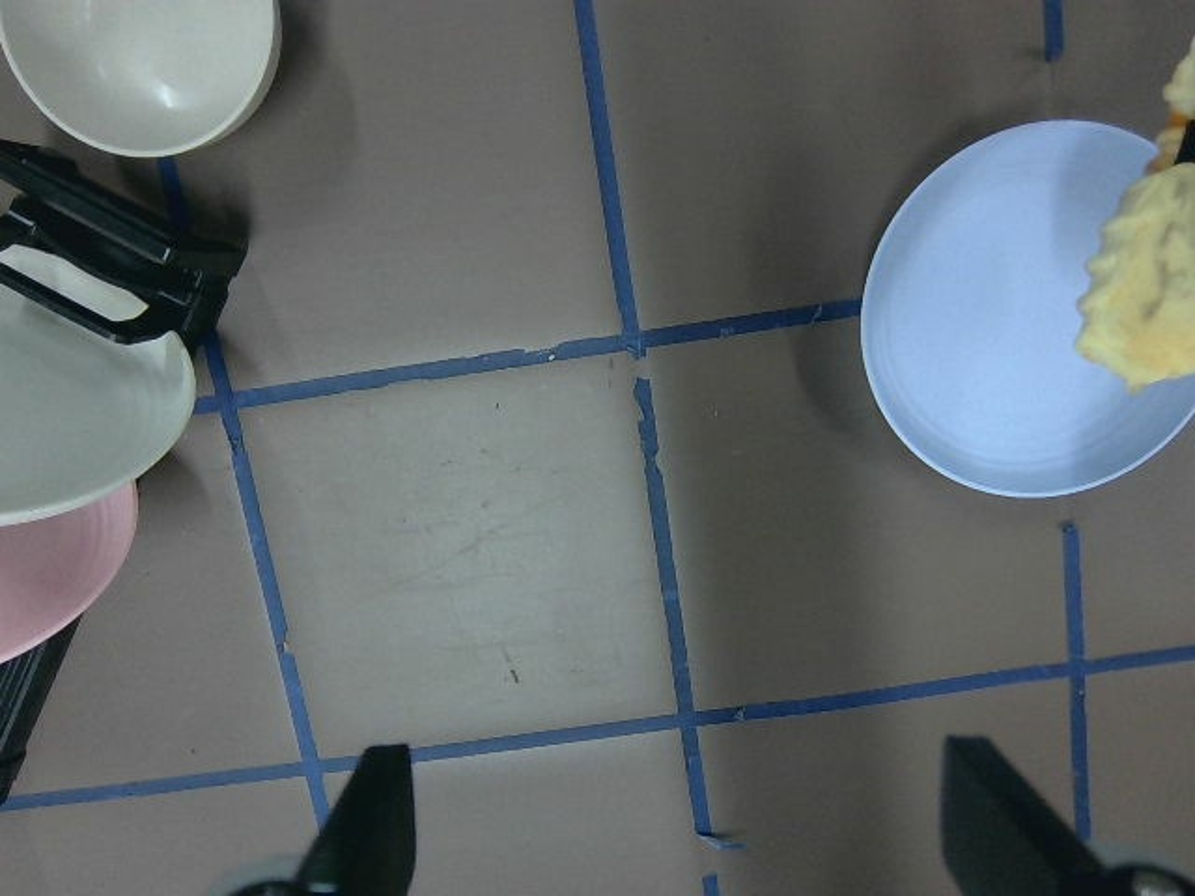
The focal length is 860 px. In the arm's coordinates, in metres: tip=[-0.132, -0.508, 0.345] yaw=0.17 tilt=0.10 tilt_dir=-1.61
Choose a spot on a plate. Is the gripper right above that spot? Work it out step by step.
Plate: pixel (981, 381)
Spot straight below the gripper: (636, 429)
Gap right in the image ~ 0.195 m
Gap up in the image ~ 0.026 m
Image right, in the arm's axes = (cos(yaw), sin(yaw)) = (cos(0.17), sin(0.17)) = (0.986, 0.169)
Image up, in the arm's axes = (-sin(yaw), cos(yaw)) = (-0.169, 0.986)
Move = gap right * image right + gap up * image up = 0.195 * (0.986, 0.169) + 0.026 * (-0.169, 0.986) = (0.188, 0.059) m
New position = tip + move = (-0.132, -0.508) + (0.188, 0.059) = (0.056, -0.449) m
Length of the move = sqrt(0.188**2 + 0.059**2) = 0.197 m
Lined up (within 0.02 m)? 0.197 >= 0.02, so no
